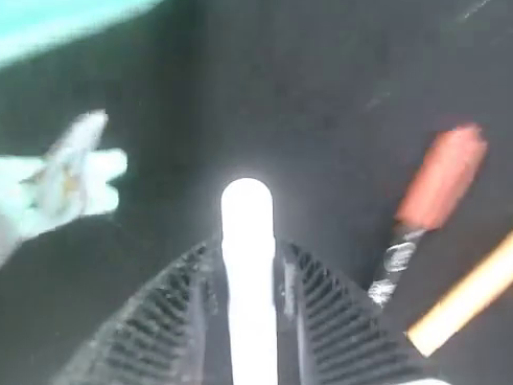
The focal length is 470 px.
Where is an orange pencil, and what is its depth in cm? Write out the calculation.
Pixel: (493, 279)
Opposite edges: (480, 262), (505, 290)
Size in pixels = √((505 - 480)² + (290 - 262)²) = 38 px
Physical size ≈ 1.8 cm
Distance from the camera = focal length · physical size / size in pixels = 470 · 1.8 / 38 = 22.3 cm
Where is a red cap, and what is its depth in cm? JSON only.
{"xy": [430, 199], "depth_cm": 19.4}
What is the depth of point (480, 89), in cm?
20.1
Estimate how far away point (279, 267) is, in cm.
12.9
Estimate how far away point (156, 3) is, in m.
0.182
